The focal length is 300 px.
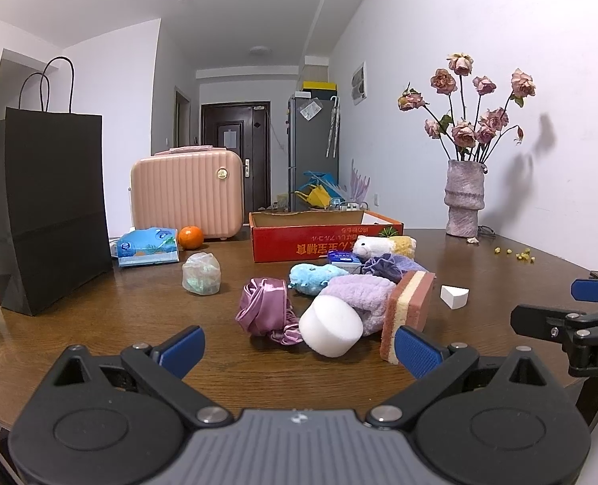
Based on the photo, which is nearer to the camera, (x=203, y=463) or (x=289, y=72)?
(x=203, y=463)

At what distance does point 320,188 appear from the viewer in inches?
119.09

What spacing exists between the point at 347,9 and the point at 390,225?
9.097ft

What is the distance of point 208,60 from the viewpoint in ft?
12.514

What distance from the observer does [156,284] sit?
1.558ft

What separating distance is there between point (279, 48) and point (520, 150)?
382.6 centimetres

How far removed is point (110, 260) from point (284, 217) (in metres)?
0.460

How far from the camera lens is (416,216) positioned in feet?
5.294

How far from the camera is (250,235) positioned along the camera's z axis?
842 millimetres

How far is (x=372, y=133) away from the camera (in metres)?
2.219

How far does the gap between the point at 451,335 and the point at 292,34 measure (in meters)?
3.882

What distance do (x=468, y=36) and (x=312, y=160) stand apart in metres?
2.496

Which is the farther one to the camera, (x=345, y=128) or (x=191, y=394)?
(x=345, y=128)

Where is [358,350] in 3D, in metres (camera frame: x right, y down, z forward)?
(0.063, 0.113, 0.297)

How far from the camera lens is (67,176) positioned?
0.404 metres

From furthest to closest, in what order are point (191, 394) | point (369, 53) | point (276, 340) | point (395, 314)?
1. point (369, 53)
2. point (276, 340)
3. point (395, 314)
4. point (191, 394)

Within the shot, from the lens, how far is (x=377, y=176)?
218.3cm

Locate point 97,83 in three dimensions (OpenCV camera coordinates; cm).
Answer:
(-217.3, -174.7, 233.7)

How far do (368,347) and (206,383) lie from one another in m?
0.171

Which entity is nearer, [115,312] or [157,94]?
[115,312]

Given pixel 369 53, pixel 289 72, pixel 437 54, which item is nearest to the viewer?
pixel 437 54

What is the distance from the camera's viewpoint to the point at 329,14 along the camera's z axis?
2.387 meters

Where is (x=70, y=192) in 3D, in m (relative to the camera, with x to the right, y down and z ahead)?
(-0.409, -0.094, 0.414)
